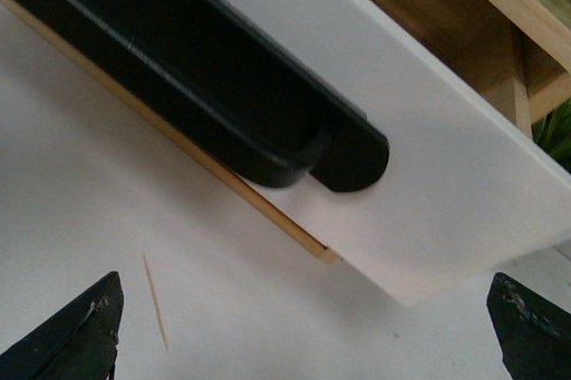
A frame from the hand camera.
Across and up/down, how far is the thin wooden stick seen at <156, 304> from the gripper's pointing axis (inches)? The gripper should go 2.6 in left and 4.5 in down.
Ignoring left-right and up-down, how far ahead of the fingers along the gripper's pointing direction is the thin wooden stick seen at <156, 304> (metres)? About 0.106 m along the axis.
